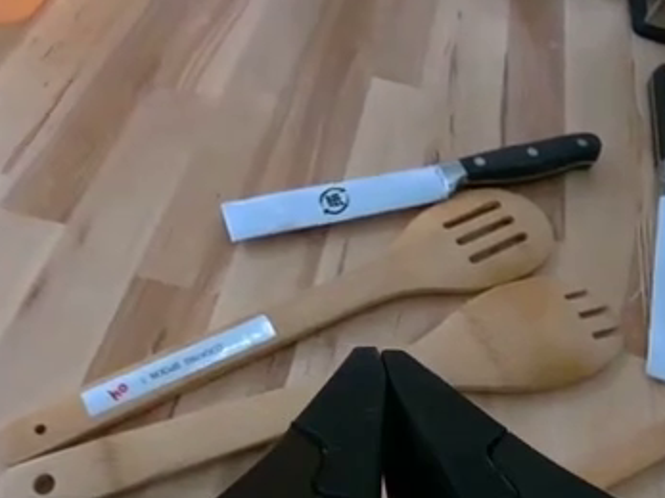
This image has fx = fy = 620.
is the black-handled knife at column 405, row 190 closer than 8in to the camera
a: No
b: Yes
a
Please tell me the depth of the point at column 127, row 470 as seen from the camera.
a: 9.8in
b: 2.1in
c: 4.6in
a
Can you tell if the point at column 125, row 315 is more than 9.2in away from the camera?
a: Yes
b: No
a
Need to know the nearer one: the point at column 158, row 366 or the point at column 48, row 182.
a: the point at column 48, row 182
b: the point at column 158, row 366
b
Could you work out the distance between the point at column 158, row 366 and the black-handled knife at column 405, row 190?
a: 3.8in
b: 6.6in
b
In the actual world, the point at column 464, row 290 is how far from the point at column 48, row 182?
a: 9.1in
b: 14.7in
a
Could you estimate how far the point at column 31, row 267 is from the camera?
a: 22.8in
b: 12.0in
b
